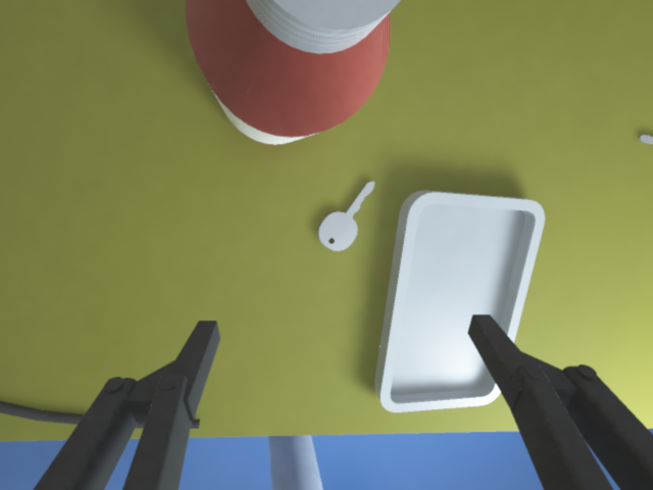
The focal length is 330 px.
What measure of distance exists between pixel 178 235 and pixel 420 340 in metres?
0.187

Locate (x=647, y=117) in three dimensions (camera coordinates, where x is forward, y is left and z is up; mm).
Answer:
(252, -241, 95)

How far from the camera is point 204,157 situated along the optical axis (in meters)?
0.192

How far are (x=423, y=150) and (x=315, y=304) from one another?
126mm

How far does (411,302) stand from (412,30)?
17.6 centimetres

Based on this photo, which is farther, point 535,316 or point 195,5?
point 535,316

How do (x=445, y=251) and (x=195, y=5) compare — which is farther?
(x=445, y=251)

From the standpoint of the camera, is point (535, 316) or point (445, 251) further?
point (535, 316)

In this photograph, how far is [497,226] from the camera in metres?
0.244

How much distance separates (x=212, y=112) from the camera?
187 mm

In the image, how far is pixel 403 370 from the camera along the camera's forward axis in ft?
0.848

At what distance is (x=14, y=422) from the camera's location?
0.680 feet

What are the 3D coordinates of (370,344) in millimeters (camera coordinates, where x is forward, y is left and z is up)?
(250, -33, -74)

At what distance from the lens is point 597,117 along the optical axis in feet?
0.795

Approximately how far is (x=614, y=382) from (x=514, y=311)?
0.169 meters

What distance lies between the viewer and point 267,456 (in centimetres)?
102.4

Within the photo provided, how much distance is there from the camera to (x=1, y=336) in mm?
193
